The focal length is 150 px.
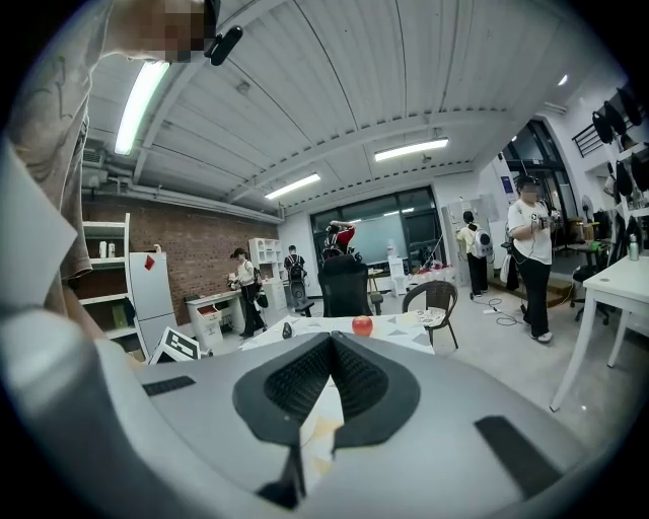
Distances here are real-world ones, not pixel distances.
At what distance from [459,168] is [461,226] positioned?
1.675 metres

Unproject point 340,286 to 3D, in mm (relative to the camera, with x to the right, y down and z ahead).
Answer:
(101, 282, 1458)

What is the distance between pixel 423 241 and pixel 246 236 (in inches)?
179.73

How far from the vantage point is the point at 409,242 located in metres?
3.743

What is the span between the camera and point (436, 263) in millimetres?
3341

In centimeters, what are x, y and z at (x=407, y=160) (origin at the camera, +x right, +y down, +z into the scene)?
(170.0, -212.6, 283.2)

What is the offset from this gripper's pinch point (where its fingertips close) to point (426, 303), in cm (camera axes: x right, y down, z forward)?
(99.7, 42.3, 127.8)

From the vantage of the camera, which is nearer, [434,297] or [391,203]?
[434,297]

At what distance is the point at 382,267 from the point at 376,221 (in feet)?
4.129

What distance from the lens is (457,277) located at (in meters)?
2.754

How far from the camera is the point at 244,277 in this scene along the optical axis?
7.519 feet

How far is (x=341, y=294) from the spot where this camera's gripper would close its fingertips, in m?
1.372

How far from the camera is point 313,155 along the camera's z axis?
2.186 metres

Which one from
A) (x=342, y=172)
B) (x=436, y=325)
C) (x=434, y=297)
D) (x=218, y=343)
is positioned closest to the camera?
(x=436, y=325)

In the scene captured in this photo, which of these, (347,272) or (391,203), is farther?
(391,203)

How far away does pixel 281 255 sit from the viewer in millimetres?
4381

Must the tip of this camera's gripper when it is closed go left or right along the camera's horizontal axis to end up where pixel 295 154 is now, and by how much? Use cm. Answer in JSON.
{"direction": "left", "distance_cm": 57.6}

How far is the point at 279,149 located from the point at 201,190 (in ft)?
6.367

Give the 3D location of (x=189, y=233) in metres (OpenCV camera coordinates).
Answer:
(-2.702, -0.454, 2.318)

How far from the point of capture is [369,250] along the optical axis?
4103mm

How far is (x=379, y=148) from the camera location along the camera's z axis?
2.391 metres

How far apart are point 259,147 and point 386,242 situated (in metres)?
3.545

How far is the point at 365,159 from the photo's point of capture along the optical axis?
2.727 metres

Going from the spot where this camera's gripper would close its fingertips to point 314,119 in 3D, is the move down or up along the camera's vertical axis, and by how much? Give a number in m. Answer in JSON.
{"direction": "up", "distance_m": 1.897}

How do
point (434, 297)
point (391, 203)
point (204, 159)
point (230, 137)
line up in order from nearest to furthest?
point (434, 297), point (230, 137), point (204, 159), point (391, 203)

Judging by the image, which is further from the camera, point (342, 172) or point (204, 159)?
point (342, 172)

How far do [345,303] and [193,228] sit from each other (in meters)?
3.165
